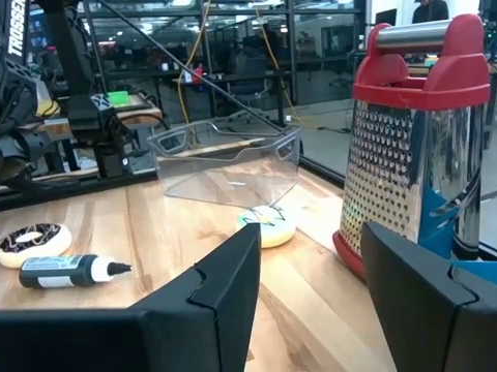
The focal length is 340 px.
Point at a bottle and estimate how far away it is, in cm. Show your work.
Location: (58, 272)
Endpoints: (19, 273), (130, 268)
Size in the image = √((130 − 19)² + (273 − 268)²) = 111 px
Real size ≈ 11.9 cm
Depth = focal length × real size ÷ size in the image = 340 × 11.9 ÷ 111 = 36.5 cm
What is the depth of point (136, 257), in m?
0.438
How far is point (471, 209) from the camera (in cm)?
29.9
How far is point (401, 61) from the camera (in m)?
0.342
